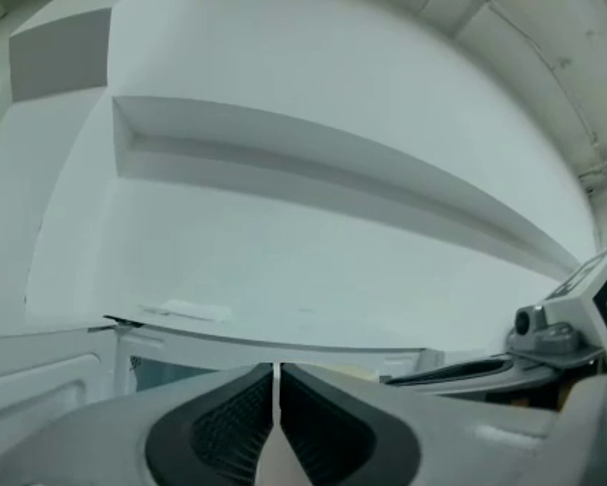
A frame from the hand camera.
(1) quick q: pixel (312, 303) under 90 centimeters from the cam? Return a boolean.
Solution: true
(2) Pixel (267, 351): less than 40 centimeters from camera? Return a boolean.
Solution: true
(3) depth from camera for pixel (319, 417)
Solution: The estimated depth of pixel (319, 417) from the camera is 7.0 centimeters.
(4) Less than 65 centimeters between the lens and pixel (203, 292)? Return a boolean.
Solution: true
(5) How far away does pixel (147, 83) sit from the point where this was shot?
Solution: The depth of pixel (147, 83) is 40.9 centimeters.
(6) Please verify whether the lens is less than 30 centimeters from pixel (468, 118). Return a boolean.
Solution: false
